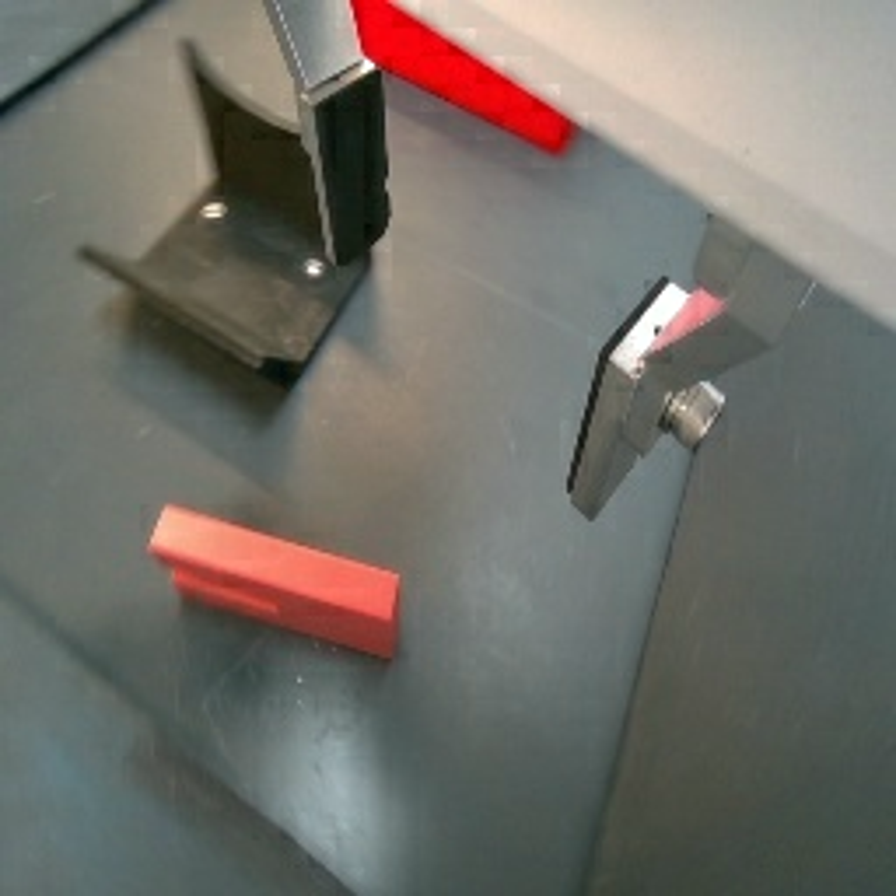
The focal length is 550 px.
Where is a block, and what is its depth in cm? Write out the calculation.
Position in the image: (344, 603)
Opposite edges: (153, 543), (397, 618)
Span in pixels = √((397 − 153)² + (618 − 543)²) = 255 px
Actual span ≈ 10.1 cm
Depth = focal length × actual span / span in pixels = 550 × 10.1 / 255 = 21.8 cm
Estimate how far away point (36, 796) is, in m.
0.180
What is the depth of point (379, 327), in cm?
32.5
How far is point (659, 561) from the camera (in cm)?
27.0
